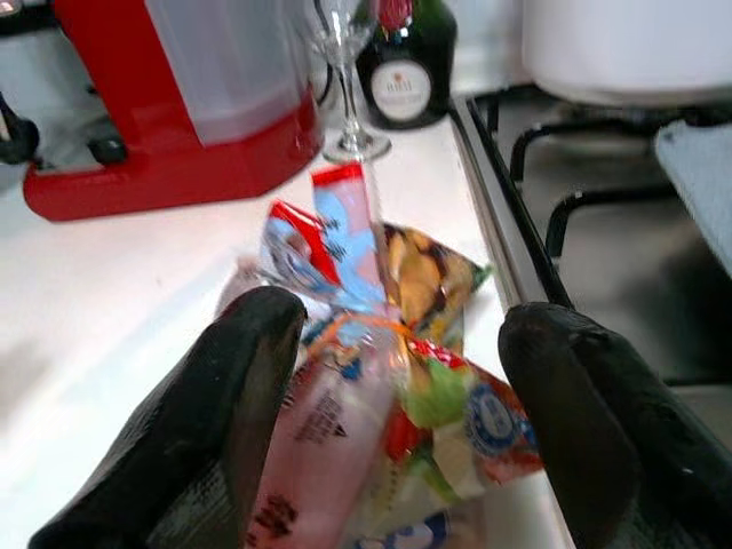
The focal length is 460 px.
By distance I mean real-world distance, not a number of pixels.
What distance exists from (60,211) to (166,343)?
225 millimetres

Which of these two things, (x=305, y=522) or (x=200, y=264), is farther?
(x=200, y=264)

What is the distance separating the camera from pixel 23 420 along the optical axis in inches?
8.89

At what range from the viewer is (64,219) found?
1.311ft

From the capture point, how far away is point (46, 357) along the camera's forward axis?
10.26 inches

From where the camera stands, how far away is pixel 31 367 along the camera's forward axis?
0.841 feet

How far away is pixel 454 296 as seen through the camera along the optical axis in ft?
0.65

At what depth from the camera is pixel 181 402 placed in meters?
0.06

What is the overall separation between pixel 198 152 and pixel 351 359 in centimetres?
28.5

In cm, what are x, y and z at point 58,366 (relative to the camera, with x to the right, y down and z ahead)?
(-16.7, 5.4, 25.3)

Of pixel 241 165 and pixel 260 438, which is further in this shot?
pixel 241 165

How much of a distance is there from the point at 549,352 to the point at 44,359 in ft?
0.92

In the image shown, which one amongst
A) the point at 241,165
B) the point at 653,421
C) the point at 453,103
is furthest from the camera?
the point at 453,103

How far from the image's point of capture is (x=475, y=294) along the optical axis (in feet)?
0.78

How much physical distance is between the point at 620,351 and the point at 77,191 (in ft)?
1.39

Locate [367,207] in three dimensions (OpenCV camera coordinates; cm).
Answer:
(0.1, -2.2, 16.4)

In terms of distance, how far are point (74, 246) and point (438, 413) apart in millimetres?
356

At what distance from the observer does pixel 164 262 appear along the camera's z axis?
32.9 centimetres

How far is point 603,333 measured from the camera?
0.08m

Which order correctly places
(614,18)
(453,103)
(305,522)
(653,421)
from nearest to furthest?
(653,421)
(305,522)
(614,18)
(453,103)

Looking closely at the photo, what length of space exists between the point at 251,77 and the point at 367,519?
1.027 ft

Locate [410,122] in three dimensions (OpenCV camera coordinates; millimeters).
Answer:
(44, -138, 436)

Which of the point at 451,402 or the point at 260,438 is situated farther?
the point at 451,402
